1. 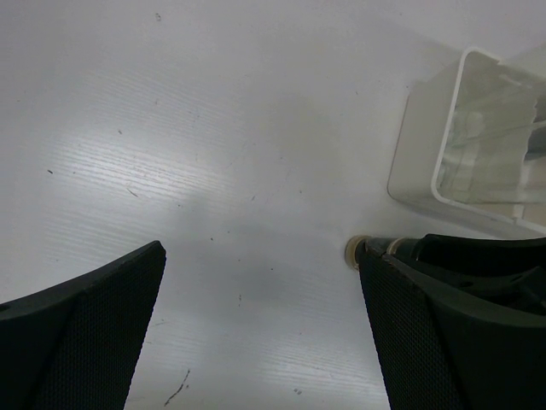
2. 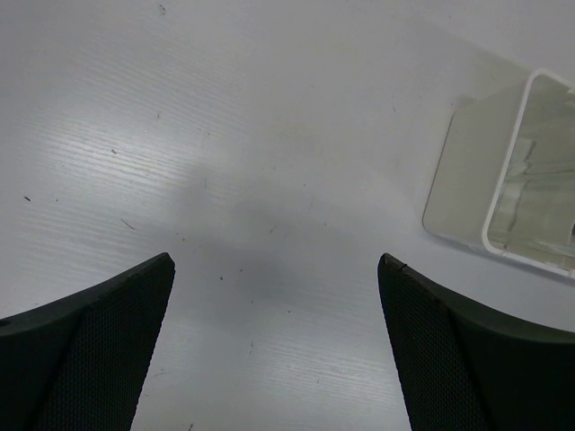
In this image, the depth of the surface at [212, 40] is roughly 28.1 centimeters.
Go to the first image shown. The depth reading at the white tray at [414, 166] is 32.5 centimeters.
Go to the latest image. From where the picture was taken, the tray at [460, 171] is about 30.6 centimeters away.
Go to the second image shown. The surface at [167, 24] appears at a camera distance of 27.1 centimeters.
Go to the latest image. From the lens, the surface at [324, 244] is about 32.2 centimeters away.
